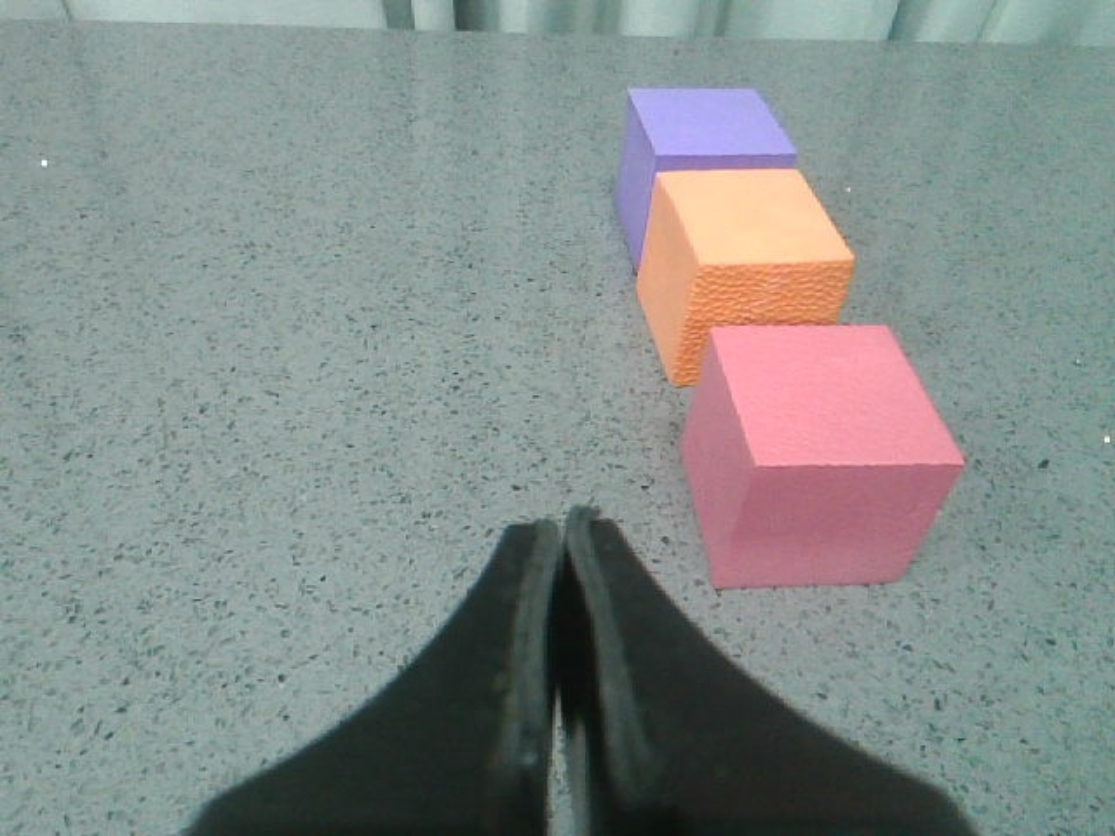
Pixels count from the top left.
<question>Is the pink-red cube at pixel (823,457)'s width bigger than 15 centimeters? Answer yes or no.</question>
<answer>no</answer>
<question>Distance between the pink-red cube at pixel (823,457) and the purple cube at pixel (680,126) please
In cm, please. Digits only.</question>
<answer>19.0</answer>
